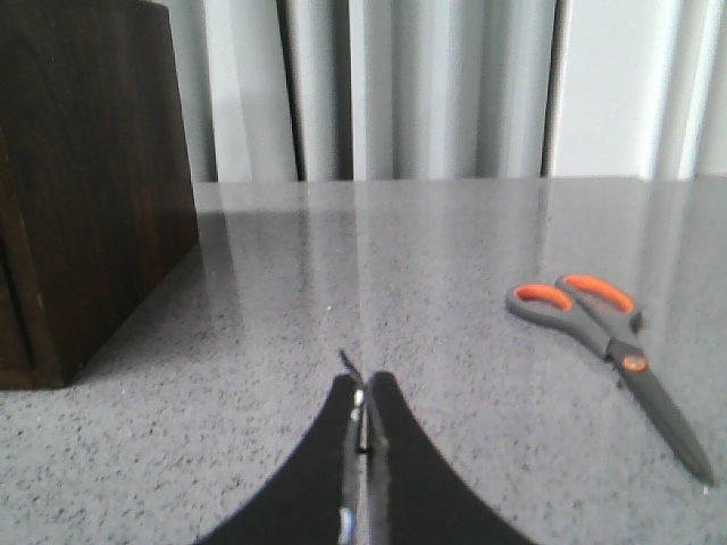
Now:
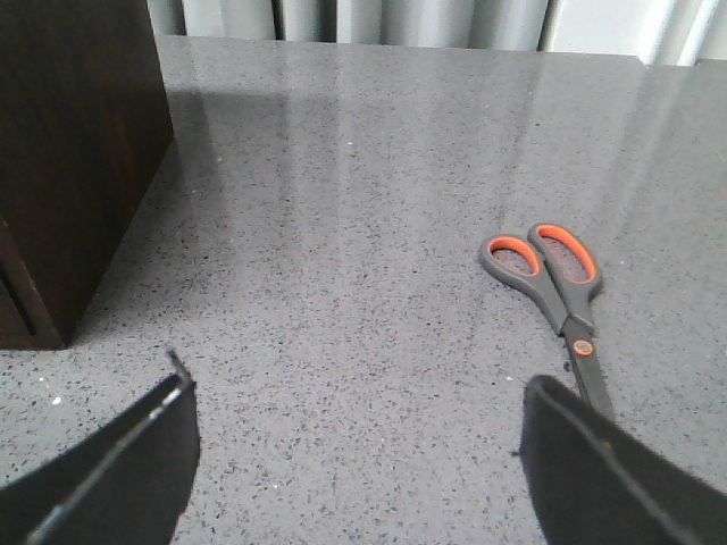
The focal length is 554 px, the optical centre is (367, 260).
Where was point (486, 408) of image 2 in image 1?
[533, 422]
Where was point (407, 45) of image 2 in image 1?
[418, 179]
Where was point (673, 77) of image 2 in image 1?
[675, 187]
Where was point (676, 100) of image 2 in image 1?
[682, 199]
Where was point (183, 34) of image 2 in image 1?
[215, 181]
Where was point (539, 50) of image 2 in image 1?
[542, 176]
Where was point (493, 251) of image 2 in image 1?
[520, 296]
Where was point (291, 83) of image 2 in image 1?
[310, 204]
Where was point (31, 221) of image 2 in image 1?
[50, 235]
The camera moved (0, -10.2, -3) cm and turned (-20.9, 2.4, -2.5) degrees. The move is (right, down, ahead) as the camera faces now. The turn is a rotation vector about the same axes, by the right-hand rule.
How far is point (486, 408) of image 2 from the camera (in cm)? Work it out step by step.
Match in image 1: (533, 422)
Lens distortion: small
Without the rotation = (533, 422) rotated by (20.9, -2.4, 2.5) degrees = (499, 221)
Parallax in y = 221 - 408 = -187 px
Pixels from centre = 221 - 260 = -39 px
Depth = (focal length × move down - pixels from centre × move ahead) / parallax = (554 × (-10.2) - (-39) × (-3)) / (-187) = (-5650.8 - 117) / (-187) = -5767.8 / (-187) = 30.8 cm
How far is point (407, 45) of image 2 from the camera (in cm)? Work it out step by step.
Match in image 1: (418, 179)
Lens distortion: small
Without the rotation = (418, 179) rotated by (20.9, -2.4, 2.5) degrees = (408, -47)
Parallax in y = -47 - 45 = -92 px
Pixels from centre = -47 - 260 = -307 px
Depth = (focal length × move down - pixels from centre × move ahead) / parallax = (554 × (-10.2) - (-307) × (-3)) / (-92) = (-5650.8 - 921) / (-92) = -6571.8 / (-92) = 71.4 cm
